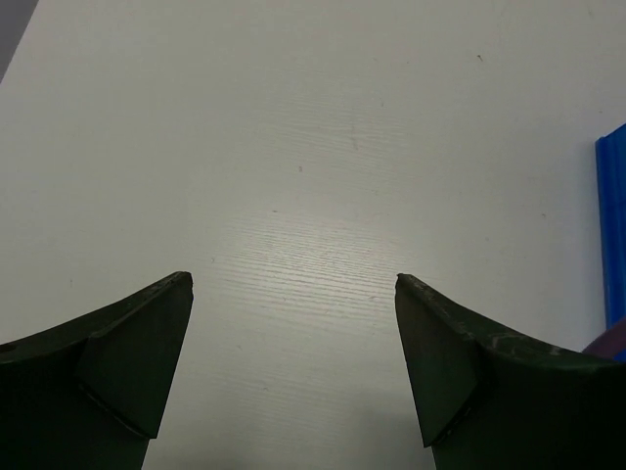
Next, the distance between the spot at pixel column 529, row 111 and the spot at pixel column 62, row 317. [mm] Answer: 519
Is the spot at pixel column 266, row 51 nearer the camera than the spot at pixel column 62, row 317, or is it the reverse? Answer: spot at pixel column 62, row 317
Distance from the spot at pixel column 173, row 87 to the spot at pixel column 320, row 139? [mm] Answer: 166
The spot at pixel column 320, row 139: more than 200 mm from the lens or not? (yes/no) Answer: Yes
